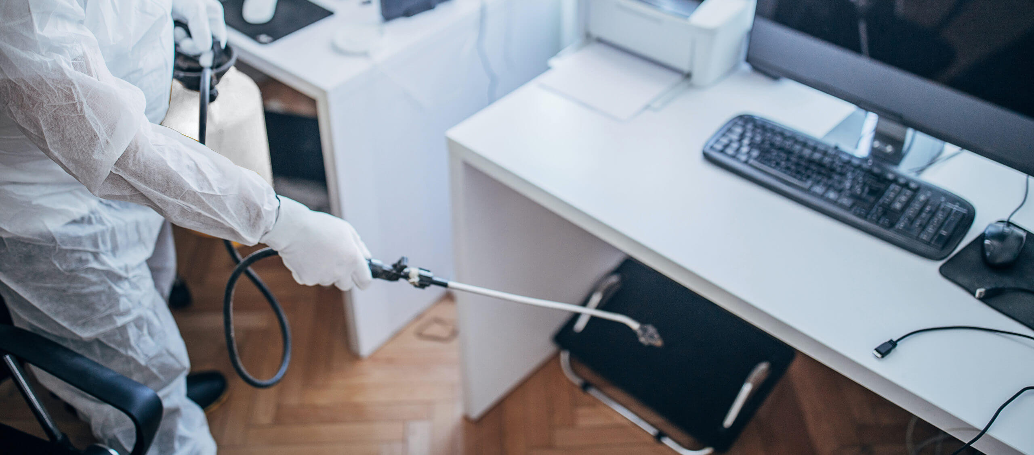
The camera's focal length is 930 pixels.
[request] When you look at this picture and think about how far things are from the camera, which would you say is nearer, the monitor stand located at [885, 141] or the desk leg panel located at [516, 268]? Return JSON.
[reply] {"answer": "monitor stand"}
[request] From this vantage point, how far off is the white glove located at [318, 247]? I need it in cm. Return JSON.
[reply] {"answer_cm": 141}
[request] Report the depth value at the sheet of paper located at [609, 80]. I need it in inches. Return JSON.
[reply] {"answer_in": 69}
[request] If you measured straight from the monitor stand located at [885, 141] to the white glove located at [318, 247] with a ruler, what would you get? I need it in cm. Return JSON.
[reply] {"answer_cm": 98}
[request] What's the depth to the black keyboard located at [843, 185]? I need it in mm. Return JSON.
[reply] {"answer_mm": 1512}
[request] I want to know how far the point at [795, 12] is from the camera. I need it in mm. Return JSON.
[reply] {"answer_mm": 1617}
